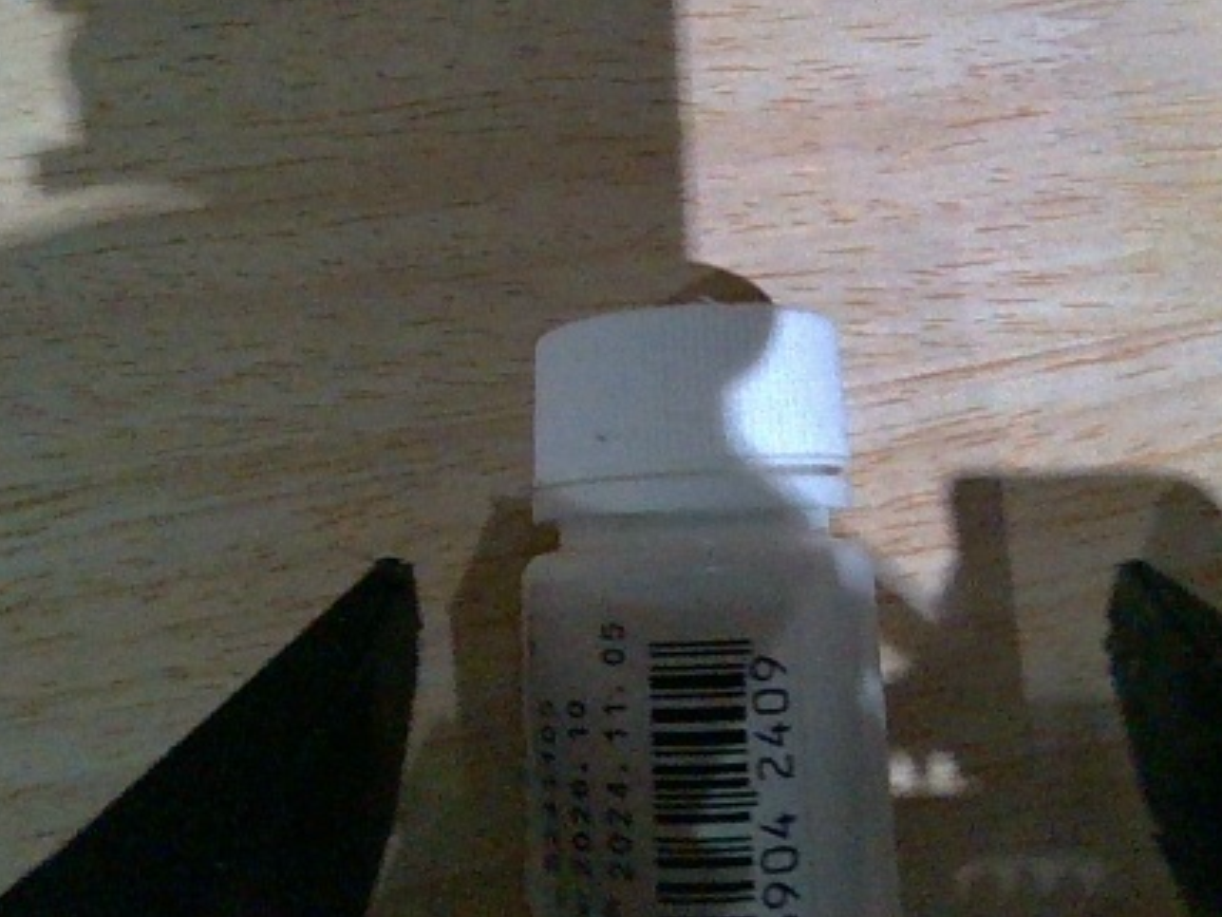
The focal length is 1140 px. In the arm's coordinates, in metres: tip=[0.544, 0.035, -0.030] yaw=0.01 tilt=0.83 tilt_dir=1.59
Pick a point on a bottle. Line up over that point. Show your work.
Bottle: pixel (699, 767)
Where the gripper would land: (759, 603)
Gap right in the image: about -0.005 m
Gap up in the image: about -0.014 m
Image right, in the arm's axes = (cos(yaw), sin(yaw)) = (cos(0.01), sin(0.01)) = (1.000, 0.010)
Image up, in the arm's axes = (-sin(yaw), cos(yaw)) = (-0.010, 1.000)
Move = gap right * image right + gap up * image up = -0.005 * (1.000, 0.010) + (-0.014) * (-0.010, 1.000) = (-0.005, -0.014) m
Target = tip + move = (0.544, 0.035) + (-0.005, -0.014) = (0.539, 0.021) m
Length of the move = sqrt((-0.005)^2 + (-0.014)^2) = 0.015 m
Already lined up (within 0.02 m)? 0.015 < 0.02, so yes
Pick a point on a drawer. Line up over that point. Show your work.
Drawer: pixel (1041, 27)
Where the gripper would land: (759, 603)
Gap right in the image: about 0.033 m
Gap up in the image: about 0.063 m
Image right, in the arm's axes = (cos(yaw), sin(yaw)) = (cos(0.01), sin(0.01)) = (1.000, 0.010)
Image up, in the arm's axes = (-sin(yaw), cos(yaw)) = (-0.010, 1.000)
Move = gap right * image right + gap up * image up = 0.033 * (1.000, 0.010) + 0.063 * (-0.010, 1.000) = (0.032, 0.063) m
Target = tip + move = (0.544, 0.035) + (0.032, 0.063) = (0.576, 0.098) m
Length of the move = sqrt(0.032^2 + 0.063^2) = 0.071 m
Already lined up (within 0.02 m)? 0.071 >= 0.02, so no
